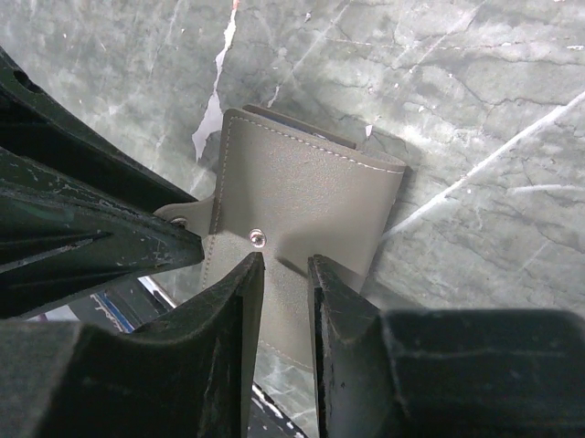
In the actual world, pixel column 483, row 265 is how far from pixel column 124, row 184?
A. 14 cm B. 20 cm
A
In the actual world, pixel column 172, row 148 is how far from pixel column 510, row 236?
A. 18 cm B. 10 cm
A
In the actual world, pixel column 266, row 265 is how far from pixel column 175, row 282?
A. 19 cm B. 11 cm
B
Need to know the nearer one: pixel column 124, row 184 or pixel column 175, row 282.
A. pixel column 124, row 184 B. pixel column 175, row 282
A
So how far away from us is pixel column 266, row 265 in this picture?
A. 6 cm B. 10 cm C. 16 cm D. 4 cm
C
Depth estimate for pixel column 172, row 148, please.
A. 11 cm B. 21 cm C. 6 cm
B
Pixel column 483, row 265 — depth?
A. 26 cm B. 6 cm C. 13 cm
C
